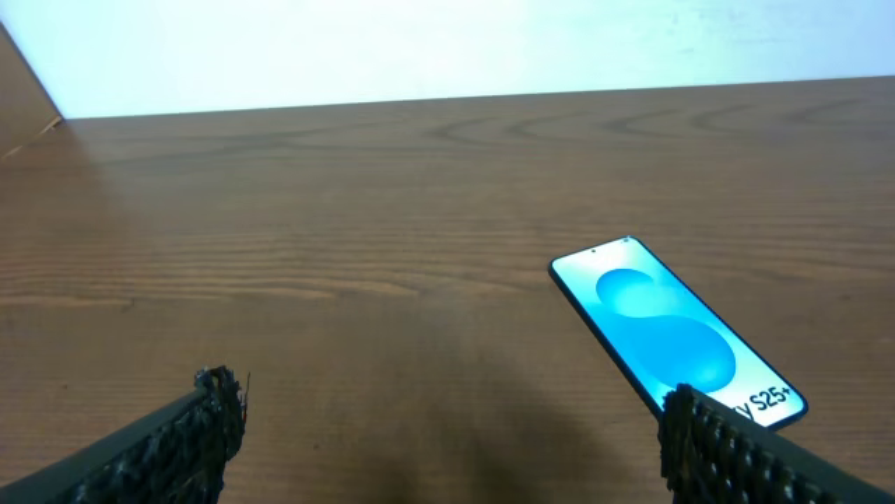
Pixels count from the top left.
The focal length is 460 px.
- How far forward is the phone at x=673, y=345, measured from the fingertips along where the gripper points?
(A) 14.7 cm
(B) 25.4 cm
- (A) 14.7 cm
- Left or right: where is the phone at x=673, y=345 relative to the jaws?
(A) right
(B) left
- (A) right
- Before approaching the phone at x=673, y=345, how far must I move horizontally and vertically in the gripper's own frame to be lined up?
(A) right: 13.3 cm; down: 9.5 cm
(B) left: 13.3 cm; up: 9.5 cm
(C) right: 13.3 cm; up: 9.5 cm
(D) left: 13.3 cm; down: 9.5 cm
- (A) right: 13.3 cm; down: 9.5 cm
